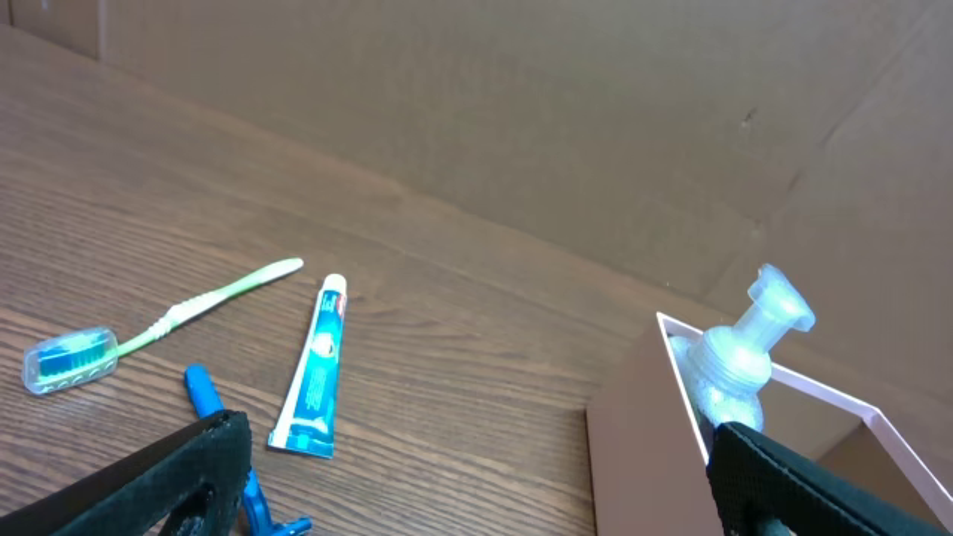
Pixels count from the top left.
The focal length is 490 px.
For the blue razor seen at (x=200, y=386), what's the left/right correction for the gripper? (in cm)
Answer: Left 14.6 centimeters
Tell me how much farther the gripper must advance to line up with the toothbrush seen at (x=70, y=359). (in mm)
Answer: 120 millimeters
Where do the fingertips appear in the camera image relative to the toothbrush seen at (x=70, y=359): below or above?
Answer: Below
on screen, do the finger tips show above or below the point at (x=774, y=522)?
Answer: Above
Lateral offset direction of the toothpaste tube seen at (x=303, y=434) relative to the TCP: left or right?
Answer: Left
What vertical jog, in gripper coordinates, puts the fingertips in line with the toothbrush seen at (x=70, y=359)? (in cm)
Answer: Down 7.1 centimeters
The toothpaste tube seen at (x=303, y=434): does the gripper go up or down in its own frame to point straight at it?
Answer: Down
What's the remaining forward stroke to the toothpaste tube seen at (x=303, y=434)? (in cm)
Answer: 12.3 centimeters
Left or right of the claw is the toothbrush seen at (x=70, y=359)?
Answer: Left
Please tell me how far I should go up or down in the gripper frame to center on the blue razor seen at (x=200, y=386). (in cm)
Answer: Down 9.5 centimeters
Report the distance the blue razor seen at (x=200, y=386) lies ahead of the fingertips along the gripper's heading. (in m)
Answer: 0.130 meters
